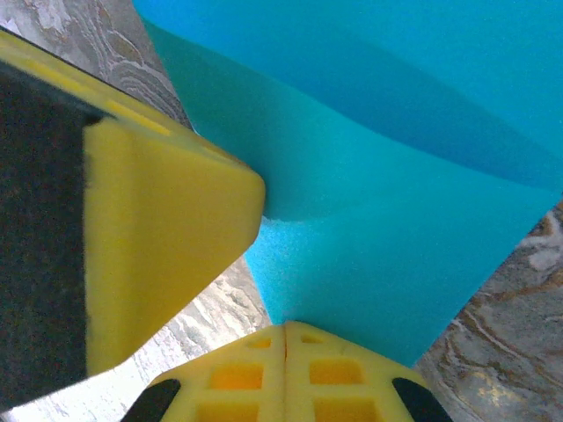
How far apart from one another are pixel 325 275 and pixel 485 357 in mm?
37

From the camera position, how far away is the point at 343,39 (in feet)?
0.223

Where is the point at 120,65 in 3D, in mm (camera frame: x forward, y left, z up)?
(105, 50, 45)

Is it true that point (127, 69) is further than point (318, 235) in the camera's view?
Yes

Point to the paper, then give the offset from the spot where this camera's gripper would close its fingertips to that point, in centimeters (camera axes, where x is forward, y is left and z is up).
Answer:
(396, 202), offset (-2.4, -2.2, 3.7)

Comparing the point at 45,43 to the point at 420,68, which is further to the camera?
the point at 45,43

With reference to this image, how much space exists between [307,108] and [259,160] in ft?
0.054

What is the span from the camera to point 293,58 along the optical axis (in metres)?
0.074

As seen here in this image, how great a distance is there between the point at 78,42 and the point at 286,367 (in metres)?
0.119

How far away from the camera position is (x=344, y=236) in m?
0.077

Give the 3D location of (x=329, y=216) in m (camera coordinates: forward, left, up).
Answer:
(0.077, -0.010, -0.001)

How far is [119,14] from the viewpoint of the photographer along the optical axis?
101 mm

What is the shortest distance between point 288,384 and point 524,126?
60mm

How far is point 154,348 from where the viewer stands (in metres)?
0.129

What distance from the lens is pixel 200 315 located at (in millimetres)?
112

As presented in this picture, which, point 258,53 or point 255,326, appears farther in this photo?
point 255,326

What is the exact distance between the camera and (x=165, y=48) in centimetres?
8.9

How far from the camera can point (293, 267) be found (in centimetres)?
8.6
